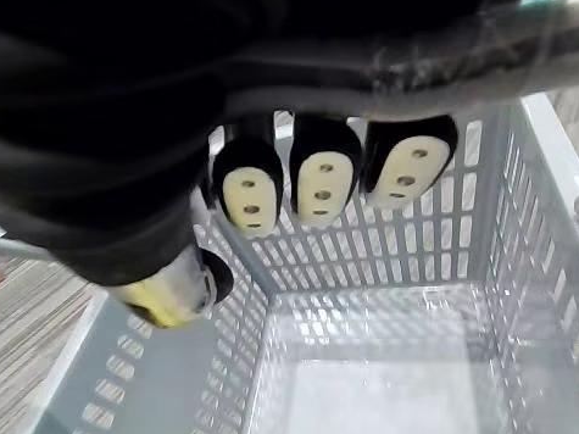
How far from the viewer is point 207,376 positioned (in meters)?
0.283

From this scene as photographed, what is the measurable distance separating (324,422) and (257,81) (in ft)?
1.118

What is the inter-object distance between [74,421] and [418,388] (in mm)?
276

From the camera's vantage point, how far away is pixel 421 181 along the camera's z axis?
0.099m

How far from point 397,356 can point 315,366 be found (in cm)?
7.9

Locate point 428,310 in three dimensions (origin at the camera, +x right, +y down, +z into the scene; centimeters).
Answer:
(13.4, 9.1, 36.9)

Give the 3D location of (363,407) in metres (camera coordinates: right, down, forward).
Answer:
(0.067, 0.173, 0.332)

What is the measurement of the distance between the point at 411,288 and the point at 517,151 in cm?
20.7

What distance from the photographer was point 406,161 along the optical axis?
0.093 meters

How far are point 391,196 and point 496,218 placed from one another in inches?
8.96

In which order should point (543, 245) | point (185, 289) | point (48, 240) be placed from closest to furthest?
1. point (48, 240)
2. point (185, 289)
3. point (543, 245)

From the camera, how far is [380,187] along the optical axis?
0.102m

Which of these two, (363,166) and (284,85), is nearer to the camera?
(284,85)

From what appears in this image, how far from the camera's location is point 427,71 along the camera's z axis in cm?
6.6

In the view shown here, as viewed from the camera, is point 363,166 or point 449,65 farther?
point 363,166

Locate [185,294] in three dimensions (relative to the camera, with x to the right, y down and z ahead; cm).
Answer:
(-2.6, 2.0, 9.1)

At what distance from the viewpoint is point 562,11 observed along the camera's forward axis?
61 millimetres

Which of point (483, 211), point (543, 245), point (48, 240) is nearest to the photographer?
point (48, 240)

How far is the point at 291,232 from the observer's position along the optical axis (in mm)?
359

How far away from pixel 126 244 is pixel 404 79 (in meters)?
0.058

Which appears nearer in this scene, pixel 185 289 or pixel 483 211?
pixel 185 289

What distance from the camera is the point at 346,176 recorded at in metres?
0.095

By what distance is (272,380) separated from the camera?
1.187ft
